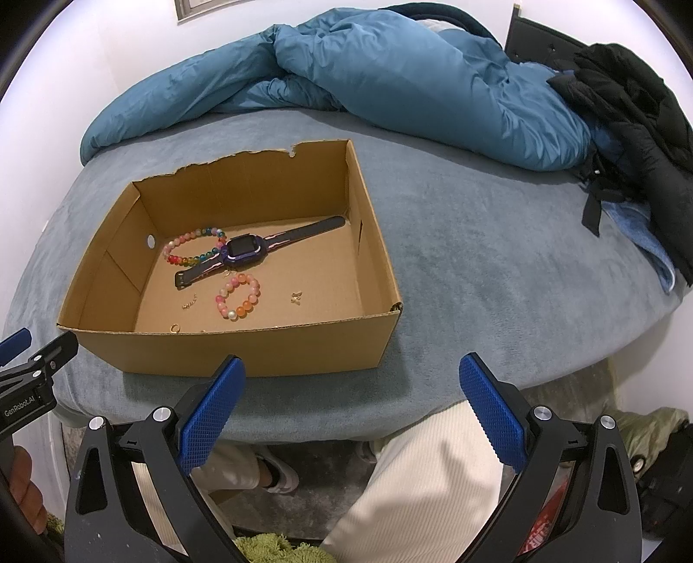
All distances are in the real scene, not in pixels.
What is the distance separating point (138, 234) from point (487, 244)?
0.486 metres

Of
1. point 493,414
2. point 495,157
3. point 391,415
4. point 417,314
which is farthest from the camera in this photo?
point 495,157

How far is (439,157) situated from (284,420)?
1.546ft

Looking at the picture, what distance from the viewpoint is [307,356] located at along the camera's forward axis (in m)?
0.198

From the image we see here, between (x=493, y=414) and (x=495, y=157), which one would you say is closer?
(x=493, y=414)

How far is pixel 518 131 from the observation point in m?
0.344

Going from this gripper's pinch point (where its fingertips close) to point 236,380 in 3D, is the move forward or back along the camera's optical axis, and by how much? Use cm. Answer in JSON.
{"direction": "back", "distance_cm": 3.3}

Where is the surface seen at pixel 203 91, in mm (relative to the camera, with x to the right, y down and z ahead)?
(-397, -531, 475)

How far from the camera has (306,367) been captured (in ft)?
0.721

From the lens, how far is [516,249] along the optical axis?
346 mm

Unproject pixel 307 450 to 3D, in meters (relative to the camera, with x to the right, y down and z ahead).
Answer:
(-0.130, 0.466, 0.662)

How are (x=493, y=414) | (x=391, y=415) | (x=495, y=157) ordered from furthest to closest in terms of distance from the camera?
(x=495, y=157)
(x=391, y=415)
(x=493, y=414)

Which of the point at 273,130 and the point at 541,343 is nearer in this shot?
the point at 541,343

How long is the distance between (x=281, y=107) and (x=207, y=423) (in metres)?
0.683

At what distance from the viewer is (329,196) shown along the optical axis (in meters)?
0.327

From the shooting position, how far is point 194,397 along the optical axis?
73 mm

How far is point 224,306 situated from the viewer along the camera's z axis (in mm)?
273

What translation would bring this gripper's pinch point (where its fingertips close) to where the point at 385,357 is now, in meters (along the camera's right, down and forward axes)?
(0.033, 0.032, 0.135)

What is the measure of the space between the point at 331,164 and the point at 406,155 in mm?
200

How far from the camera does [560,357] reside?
0.866 ft

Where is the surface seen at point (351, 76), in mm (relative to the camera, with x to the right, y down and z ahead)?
(-2, -388, 367)

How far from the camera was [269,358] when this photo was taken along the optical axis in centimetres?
19.6

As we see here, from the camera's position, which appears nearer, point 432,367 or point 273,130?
point 432,367

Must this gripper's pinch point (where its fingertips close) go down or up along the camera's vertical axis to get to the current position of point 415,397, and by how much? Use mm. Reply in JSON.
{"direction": "down", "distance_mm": 72}

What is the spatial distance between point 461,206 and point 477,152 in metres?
0.158

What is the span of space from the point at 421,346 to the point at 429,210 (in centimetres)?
20.0

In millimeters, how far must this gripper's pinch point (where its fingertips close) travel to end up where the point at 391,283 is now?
66
